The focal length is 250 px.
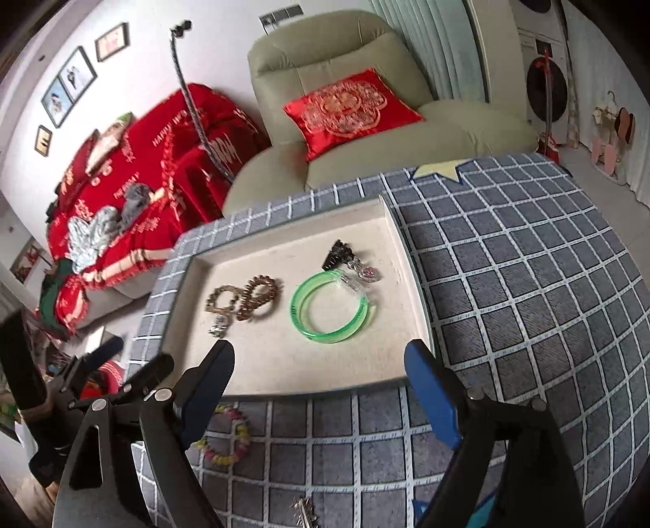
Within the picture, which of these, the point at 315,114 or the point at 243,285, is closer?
the point at 243,285

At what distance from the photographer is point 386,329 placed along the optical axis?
0.211 metres

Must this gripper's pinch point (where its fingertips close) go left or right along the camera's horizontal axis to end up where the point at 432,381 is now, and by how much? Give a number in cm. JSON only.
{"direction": "right", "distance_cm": 4.1}

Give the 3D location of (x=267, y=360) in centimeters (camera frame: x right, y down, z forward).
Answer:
(-4.9, 8.0, 23.0)

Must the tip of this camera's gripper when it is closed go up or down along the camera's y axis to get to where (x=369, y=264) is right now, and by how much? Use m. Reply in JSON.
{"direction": "up", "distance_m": 0.050}

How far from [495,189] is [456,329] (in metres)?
0.220

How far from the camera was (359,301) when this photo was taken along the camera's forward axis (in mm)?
237

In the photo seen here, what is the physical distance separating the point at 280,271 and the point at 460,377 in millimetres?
227

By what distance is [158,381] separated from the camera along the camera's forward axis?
143 mm

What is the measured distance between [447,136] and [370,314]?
604 mm

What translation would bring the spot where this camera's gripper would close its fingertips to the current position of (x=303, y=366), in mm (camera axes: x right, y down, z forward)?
(-15, 44, 86)

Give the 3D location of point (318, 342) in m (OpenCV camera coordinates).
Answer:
(0.000, 0.059, 0.225)

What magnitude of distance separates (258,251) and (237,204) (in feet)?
1.184

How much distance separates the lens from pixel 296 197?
0.405 m

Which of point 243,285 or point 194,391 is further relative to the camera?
point 243,285

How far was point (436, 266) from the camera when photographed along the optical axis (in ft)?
0.763

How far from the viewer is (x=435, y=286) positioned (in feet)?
0.721

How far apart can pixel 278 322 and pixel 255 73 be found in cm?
117.6

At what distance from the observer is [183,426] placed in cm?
6.1

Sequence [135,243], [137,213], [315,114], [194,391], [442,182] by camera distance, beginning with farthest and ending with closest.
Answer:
1. [137,213]
2. [135,243]
3. [315,114]
4. [442,182]
5. [194,391]

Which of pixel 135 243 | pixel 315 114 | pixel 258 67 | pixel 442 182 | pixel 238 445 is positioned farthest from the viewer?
pixel 135 243

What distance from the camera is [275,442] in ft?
0.587

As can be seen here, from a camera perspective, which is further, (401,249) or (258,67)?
(258,67)

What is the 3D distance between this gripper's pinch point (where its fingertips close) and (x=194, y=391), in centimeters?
7.2

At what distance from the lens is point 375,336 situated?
0.211 metres

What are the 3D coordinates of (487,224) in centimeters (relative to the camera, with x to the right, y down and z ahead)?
(19.7, -6.1, 23.9)

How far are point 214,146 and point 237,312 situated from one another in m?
0.911
